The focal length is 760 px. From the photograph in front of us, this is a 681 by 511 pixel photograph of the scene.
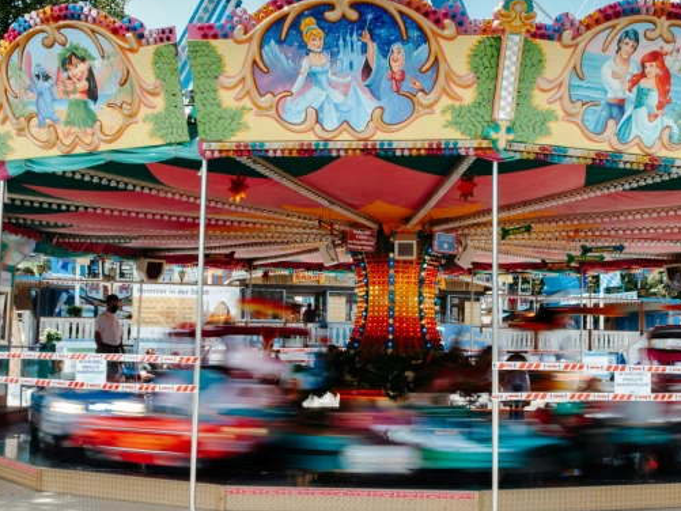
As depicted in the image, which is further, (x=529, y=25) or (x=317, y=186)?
(x=317, y=186)

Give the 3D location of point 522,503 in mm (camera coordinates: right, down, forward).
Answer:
(1329, 1810, 5488)

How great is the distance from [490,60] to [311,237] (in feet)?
21.7

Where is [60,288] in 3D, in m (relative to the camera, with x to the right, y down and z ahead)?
(-9.22, 1.10, 25.95)

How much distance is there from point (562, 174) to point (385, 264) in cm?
276

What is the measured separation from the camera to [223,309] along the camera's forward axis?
17.0 metres

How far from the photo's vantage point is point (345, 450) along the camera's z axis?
20.3ft

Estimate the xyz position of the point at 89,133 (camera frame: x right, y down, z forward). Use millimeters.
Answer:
(-1930, -937, 6039)

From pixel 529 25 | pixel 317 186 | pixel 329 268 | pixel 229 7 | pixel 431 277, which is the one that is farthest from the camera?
pixel 329 268

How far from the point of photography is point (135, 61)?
18.5ft

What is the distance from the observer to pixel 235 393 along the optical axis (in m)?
6.44

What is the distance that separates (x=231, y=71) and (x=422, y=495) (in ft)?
10.9

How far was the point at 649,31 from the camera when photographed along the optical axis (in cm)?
521

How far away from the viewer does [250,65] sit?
17.6 ft

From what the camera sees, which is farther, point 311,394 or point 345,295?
point 345,295

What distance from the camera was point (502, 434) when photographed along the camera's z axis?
6.13 meters

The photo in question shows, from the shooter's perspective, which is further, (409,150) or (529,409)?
(529,409)

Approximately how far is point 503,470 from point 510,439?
39cm

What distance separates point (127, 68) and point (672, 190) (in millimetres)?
5218

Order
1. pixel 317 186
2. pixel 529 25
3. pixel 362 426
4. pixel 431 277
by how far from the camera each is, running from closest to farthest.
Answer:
pixel 529 25 → pixel 362 426 → pixel 317 186 → pixel 431 277

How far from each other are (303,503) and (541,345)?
13806mm

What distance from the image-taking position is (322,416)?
629 centimetres

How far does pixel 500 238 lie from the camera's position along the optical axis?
33.4 ft
